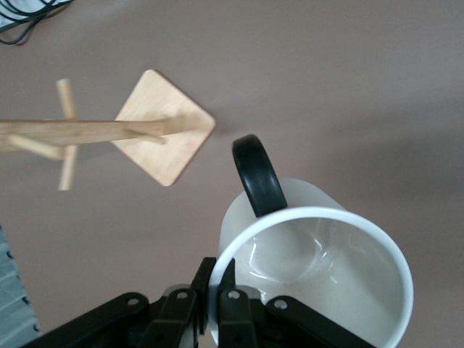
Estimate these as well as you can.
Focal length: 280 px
Query: Making a collage where they overlap and the real depth order is kept, which of the black loop handle or the cup goes behind?
Result: the cup
Query: If the camera focused exactly on the black loop handle, would the cup be blurred because it lies in front of the focus or behind the focus?
Result: behind the focus
